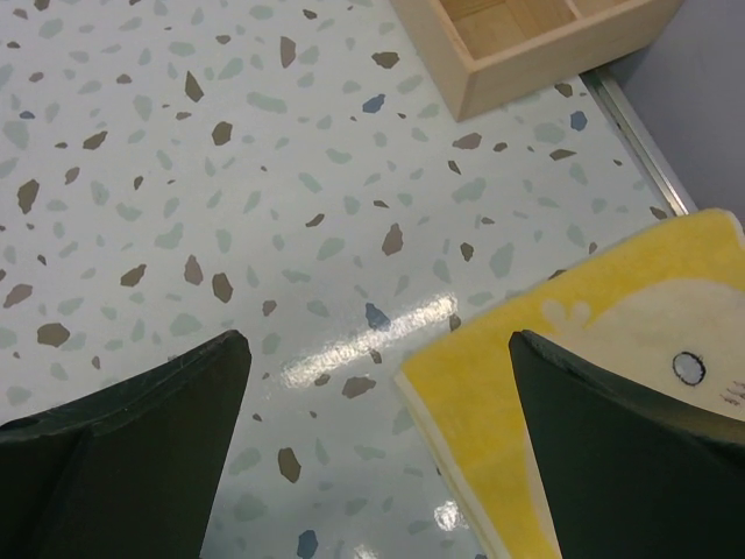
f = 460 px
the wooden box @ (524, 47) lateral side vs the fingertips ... right
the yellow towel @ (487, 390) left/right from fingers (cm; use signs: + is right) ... 6.4
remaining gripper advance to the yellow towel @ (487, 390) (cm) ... 4.4
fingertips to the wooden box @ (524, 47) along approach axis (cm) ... 20.7
